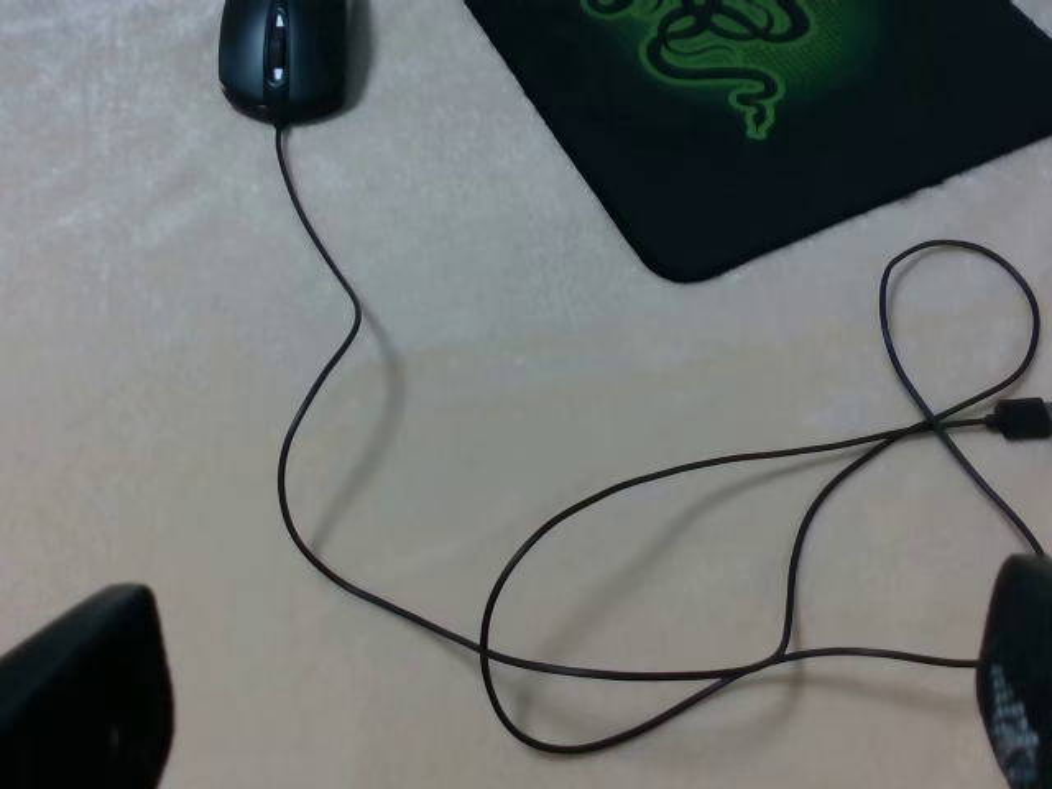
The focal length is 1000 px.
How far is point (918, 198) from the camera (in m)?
0.441
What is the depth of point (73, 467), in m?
0.373
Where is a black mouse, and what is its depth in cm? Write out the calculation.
Location: (283, 48)
Endpoints: (219, 63), (346, 63)
Apparent size = 346 − 219 = 127 px
True size ≈ 5.7 cm
Depth = focal length × true size / apparent size = 1000 × 5.7 / 127 = 44.9 cm
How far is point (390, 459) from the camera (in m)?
0.375
